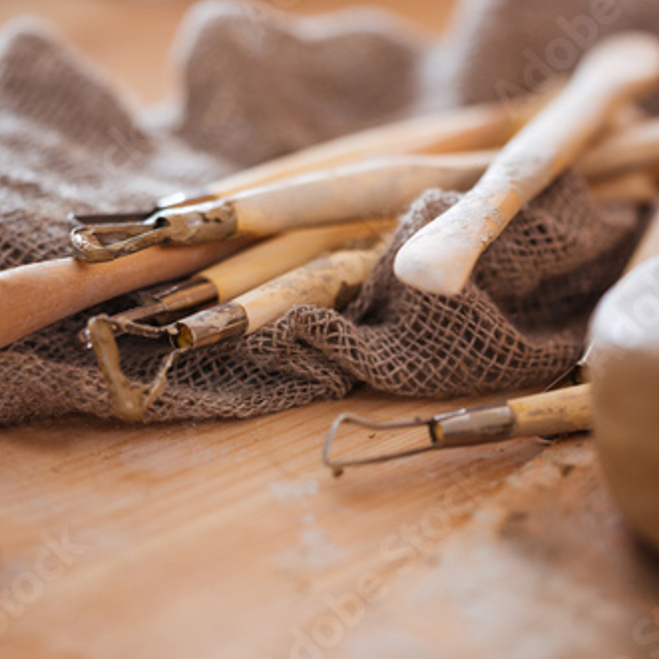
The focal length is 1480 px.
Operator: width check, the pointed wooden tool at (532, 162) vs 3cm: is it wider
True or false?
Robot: False
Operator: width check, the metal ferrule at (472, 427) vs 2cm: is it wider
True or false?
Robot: False
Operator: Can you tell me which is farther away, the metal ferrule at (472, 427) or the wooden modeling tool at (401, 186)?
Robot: The wooden modeling tool
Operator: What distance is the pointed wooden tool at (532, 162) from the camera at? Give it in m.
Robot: 0.380m
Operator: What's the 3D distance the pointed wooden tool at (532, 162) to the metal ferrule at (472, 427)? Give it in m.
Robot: 0.089m
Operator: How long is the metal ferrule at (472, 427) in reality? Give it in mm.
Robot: 18mm
